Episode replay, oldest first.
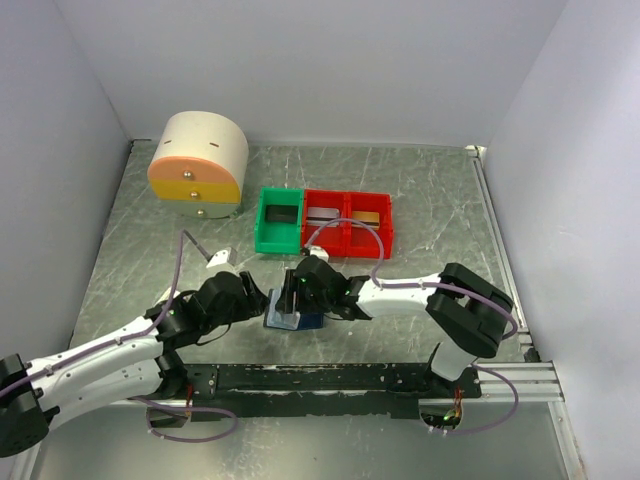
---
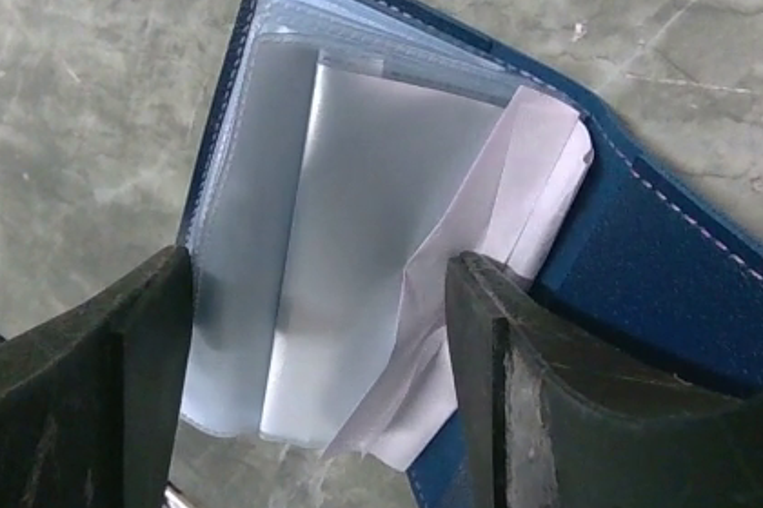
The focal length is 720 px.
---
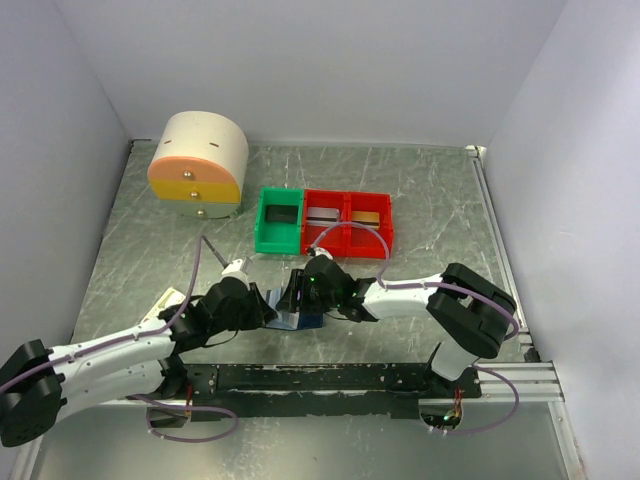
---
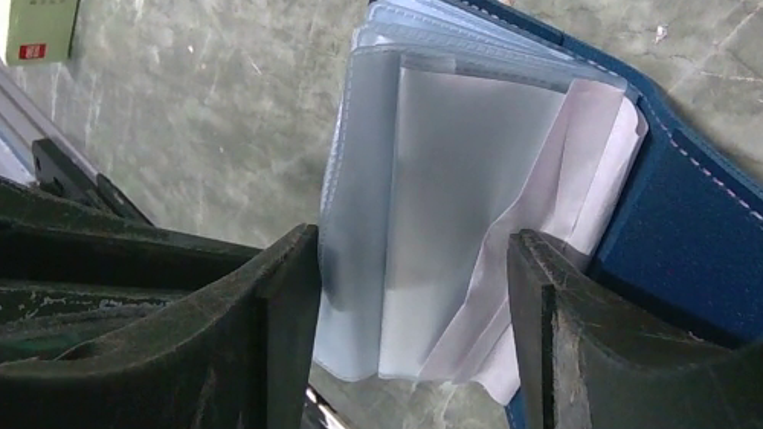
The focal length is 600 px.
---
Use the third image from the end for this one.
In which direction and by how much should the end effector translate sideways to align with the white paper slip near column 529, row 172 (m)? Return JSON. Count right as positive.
{"right_m": 0.036}
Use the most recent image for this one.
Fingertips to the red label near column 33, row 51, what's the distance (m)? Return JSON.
{"answer_m": 0.300}
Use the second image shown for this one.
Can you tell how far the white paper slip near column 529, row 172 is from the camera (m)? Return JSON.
{"answer_m": 0.133}
